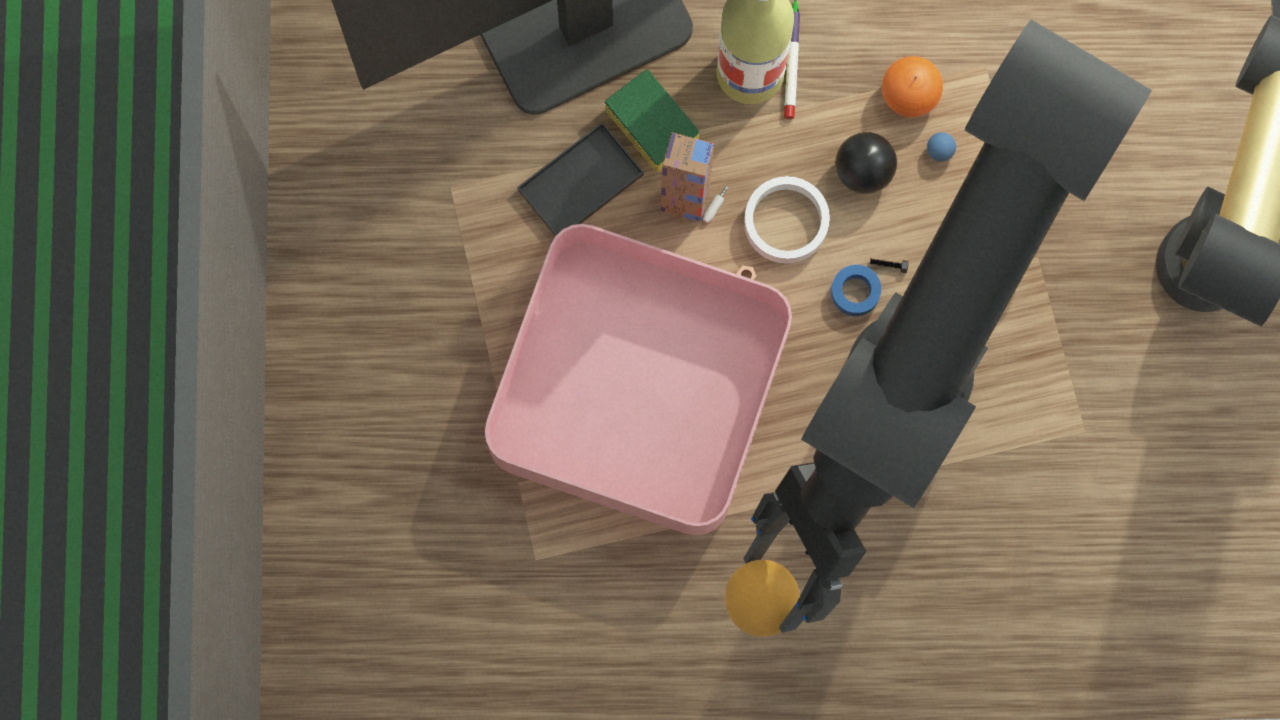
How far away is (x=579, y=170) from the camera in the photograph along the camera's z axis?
294.8 centimetres

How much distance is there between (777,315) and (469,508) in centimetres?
39.8

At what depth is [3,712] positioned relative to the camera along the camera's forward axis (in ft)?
11.765

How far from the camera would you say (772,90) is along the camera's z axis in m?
2.942

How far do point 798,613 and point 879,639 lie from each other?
1.424ft

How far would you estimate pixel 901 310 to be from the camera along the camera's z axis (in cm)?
224.3

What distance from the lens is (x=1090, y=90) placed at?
2.120 m

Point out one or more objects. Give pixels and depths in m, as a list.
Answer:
- sponge [648, 117]: 2.927 m
- tray [580, 180]: 2.946 m

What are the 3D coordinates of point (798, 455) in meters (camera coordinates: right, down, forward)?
(0.172, 0.104, 2.889)

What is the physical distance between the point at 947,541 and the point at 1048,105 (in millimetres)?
851

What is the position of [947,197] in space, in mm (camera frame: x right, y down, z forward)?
(341, -180, 2946)

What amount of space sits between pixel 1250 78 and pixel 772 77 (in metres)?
0.516

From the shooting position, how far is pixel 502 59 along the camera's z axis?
2.966 metres

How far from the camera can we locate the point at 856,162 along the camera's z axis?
9.470ft

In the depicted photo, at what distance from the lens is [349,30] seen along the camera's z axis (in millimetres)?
2672
